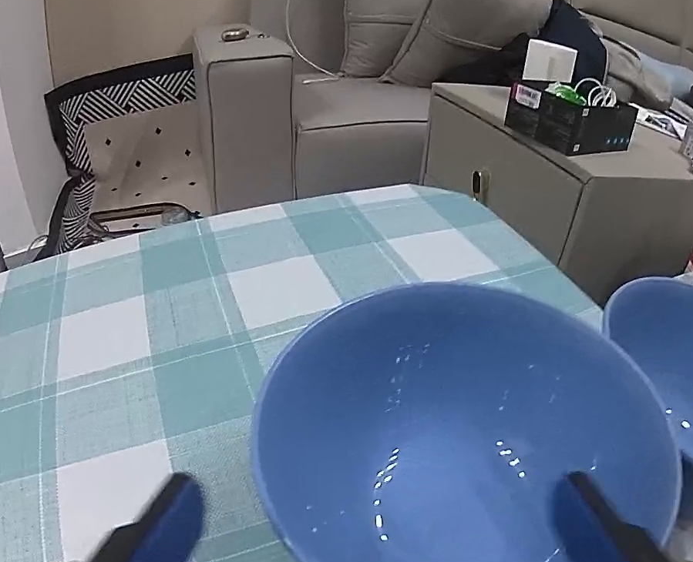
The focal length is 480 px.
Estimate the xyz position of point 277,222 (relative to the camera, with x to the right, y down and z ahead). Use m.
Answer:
(-0.069, -0.060, 0.468)

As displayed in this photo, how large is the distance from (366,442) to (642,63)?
158.5 centimetres

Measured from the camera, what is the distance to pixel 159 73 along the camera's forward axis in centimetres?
145.9

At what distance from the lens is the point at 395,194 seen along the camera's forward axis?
52.5 centimetres

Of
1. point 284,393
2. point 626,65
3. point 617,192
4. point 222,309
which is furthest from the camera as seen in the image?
point 626,65

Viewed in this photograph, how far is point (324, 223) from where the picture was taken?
1.531 ft

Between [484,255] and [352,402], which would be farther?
[484,255]

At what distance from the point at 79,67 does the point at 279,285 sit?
1524 mm

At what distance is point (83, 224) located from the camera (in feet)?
4.462

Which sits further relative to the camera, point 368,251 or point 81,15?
point 81,15

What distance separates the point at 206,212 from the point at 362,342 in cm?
126.0

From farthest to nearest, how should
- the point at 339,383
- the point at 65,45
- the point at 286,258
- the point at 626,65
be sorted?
the point at 65,45 → the point at 626,65 → the point at 286,258 → the point at 339,383

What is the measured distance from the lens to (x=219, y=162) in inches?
38.89

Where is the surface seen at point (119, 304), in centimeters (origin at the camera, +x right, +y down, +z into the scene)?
(-18.9, 1.5, 36.4)

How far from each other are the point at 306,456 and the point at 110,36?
168.5cm

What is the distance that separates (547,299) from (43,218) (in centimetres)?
137.2

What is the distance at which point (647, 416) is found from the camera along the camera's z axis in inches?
6.64

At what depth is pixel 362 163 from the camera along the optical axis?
1084 millimetres

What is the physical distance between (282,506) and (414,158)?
104.7cm

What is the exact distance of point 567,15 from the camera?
1203 mm

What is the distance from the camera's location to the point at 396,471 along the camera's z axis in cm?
21.9

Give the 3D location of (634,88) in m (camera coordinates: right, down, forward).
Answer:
(0.850, -0.624, 1.166)

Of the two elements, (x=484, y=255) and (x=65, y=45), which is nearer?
(x=484, y=255)
